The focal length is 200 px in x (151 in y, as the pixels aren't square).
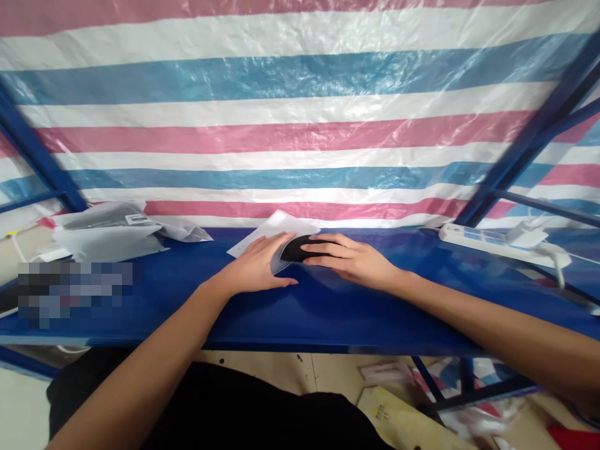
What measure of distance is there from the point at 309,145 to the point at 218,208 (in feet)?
1.188

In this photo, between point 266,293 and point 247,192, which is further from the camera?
point 247,192

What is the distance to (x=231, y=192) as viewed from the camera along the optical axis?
1.836 feet

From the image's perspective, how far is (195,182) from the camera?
527mm

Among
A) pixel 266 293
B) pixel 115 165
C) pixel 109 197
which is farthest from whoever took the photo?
pixel 109 197

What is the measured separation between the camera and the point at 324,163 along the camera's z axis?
51.0 cm

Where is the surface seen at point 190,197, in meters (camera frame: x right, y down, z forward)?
(-0.338, -0.112, 0.563)

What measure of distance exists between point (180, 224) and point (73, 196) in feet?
1.149

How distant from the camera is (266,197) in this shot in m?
0.583

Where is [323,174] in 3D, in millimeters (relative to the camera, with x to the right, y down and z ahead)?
(60, -180, 540)

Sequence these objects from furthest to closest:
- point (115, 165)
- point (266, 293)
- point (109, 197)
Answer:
point (109, 197) > point (115, 165) > point (266, 293)

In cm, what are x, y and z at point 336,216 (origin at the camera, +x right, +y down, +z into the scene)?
(10.6, -3.7, 61.4)

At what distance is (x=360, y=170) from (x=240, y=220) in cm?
40.6

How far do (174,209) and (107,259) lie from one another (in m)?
0.273

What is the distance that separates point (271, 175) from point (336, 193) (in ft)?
0.653

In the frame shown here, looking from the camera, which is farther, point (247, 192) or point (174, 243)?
point (247, 192)

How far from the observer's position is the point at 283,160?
494 millimetres

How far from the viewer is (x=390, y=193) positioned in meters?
0.571

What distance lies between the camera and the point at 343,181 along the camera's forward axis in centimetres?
56.7

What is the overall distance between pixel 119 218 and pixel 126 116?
30.2 centimetres

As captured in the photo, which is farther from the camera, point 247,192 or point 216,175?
point 247,192

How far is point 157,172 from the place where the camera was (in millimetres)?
497

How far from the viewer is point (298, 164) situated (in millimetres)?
505
